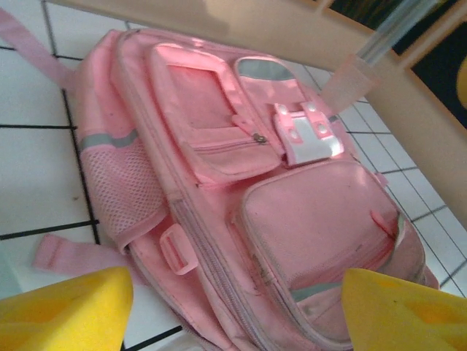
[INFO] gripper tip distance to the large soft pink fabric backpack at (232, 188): 16 centimetres.
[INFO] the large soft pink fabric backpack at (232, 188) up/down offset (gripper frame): 5 centimetres down.
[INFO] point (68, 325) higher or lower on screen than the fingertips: Lower.
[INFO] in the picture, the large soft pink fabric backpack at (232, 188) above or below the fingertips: Above.
